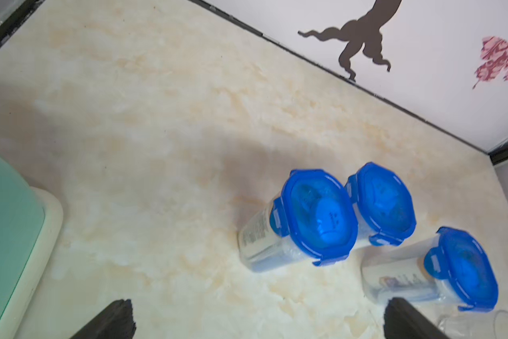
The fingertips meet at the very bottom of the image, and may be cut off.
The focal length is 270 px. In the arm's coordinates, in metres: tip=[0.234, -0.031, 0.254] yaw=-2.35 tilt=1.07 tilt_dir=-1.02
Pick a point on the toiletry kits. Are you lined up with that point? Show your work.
Toiletry kits: at (256, 236)
Where the gripper would land if lowered straight down: (167, 332)
Gap right in the image ≈ 0.073 m
Gap up in the image ≈ 0.085 m
Image right, in the arm's axes = (cos(yaw), sin(yaw)) = (cos(-2.35), sin(-2.35)) = (-0.703, -0.711)
Image up, in the arm's axes = (-sin(yaw), cos(yaw)) = (0.711, -0.703)
Move = gap right * image right + gap up * image up = 0.073 * (-0.703, -0.711) + 0.085 * (0.711, -0.703) = (0.009, -0.112) m
New position = tip + move = (0.234, -0.031) + (0.009, -0.112) = (0.243, -0.143) m
Length of the move = sqrt(0.009^2 + (-0.112)^2) = 0.112 m
Lined up (within 0.02 m)? 0.112 >= 0.02, so no
